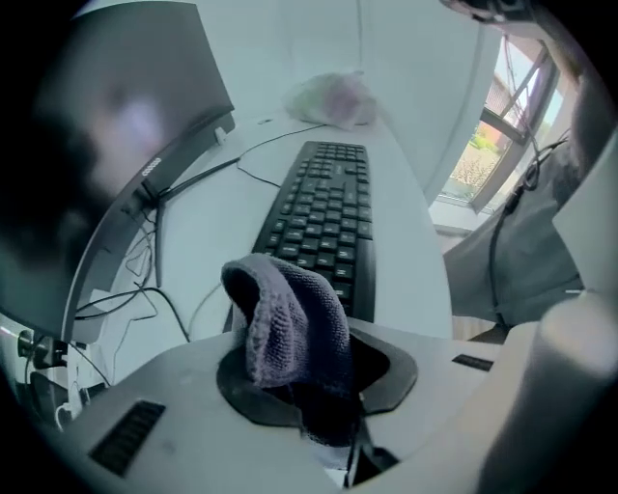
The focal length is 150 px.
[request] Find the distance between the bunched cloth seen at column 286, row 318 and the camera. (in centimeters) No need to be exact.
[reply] Around 7 centimeters.
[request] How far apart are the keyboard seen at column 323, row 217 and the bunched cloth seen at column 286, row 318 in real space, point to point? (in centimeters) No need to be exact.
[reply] Close to 12 centimeters.
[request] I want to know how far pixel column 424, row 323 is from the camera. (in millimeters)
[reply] Somewhere near 114 millimeters.
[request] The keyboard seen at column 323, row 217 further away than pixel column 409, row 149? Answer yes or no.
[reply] no
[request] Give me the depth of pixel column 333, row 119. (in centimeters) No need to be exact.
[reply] About 34 centimeters from the camera.
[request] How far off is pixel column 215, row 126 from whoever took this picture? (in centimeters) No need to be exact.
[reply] It's roughly 36 centimeters from the lens.
